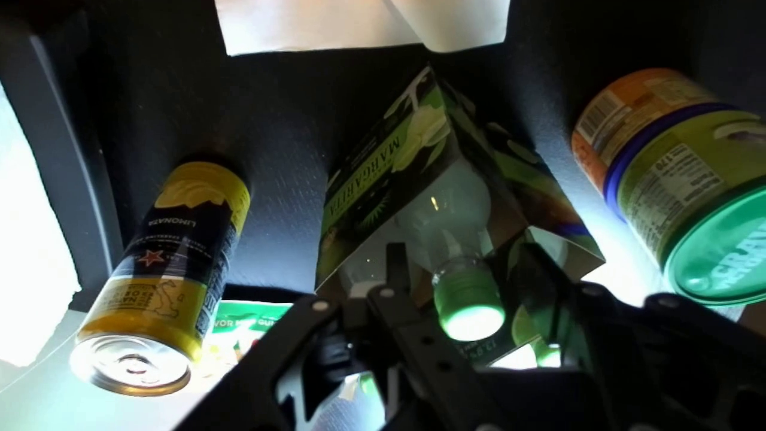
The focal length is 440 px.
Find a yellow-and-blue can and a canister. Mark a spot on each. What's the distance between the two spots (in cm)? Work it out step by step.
Yellow-and-blue can: at (174, 258), depth ≈ 23.2 cm
Canister: at (664, 174), depth ≈ 22.3 cm
Difference across the image ≈ 25.6 cm
Depth difference = 23.2 - 22.3 = 0.9 cm
Distance = √(difference across the image² + depth difference²) = √(25.6² + 0.9²) = 25.6 cm
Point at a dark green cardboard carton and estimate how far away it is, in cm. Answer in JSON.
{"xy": [370, 185], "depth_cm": 23.2}
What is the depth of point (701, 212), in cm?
19.8
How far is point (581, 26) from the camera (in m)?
0.260
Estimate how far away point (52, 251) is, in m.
0.285
